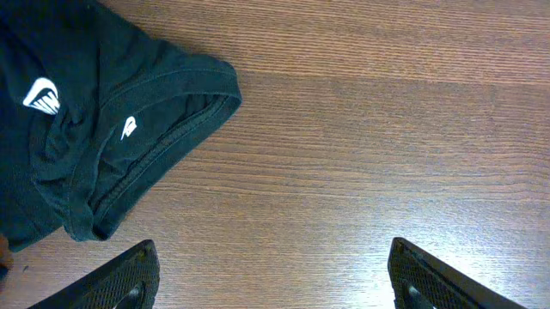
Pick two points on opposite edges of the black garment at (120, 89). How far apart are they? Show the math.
Actual size ≈ 15.8 cm
Edges: (120, 18), (120, 220)
Size in the image = 220 − 18 = 202 px
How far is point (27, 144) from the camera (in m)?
0.217
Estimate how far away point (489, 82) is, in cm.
24.5
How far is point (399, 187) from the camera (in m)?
0.248
